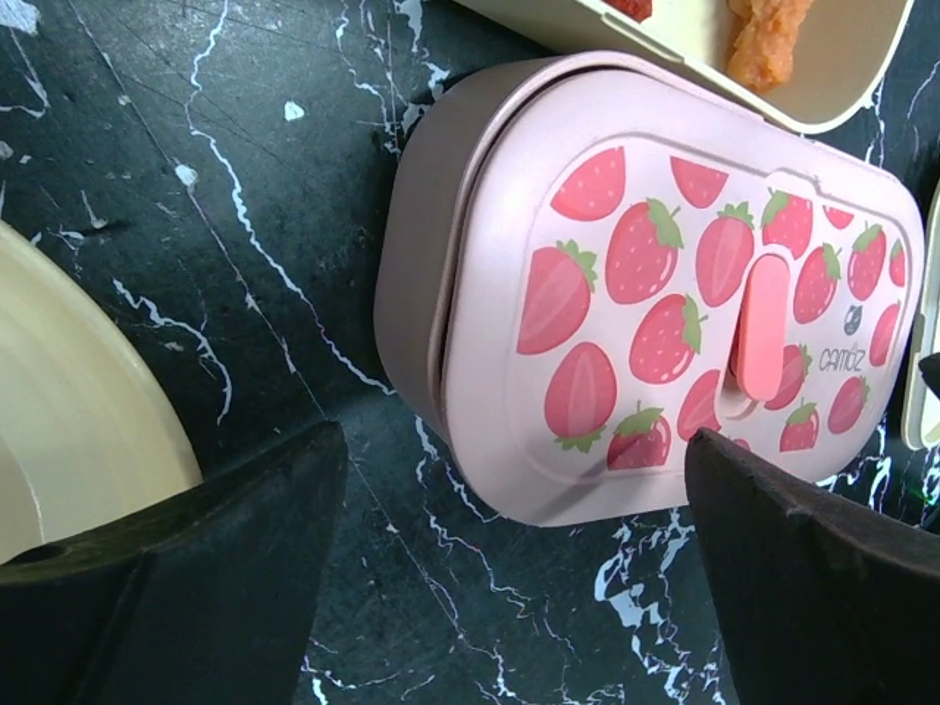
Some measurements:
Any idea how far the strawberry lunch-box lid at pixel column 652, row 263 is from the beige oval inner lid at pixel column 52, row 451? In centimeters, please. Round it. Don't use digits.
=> thirteen centimetres
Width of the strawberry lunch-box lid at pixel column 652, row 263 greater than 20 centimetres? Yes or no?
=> no
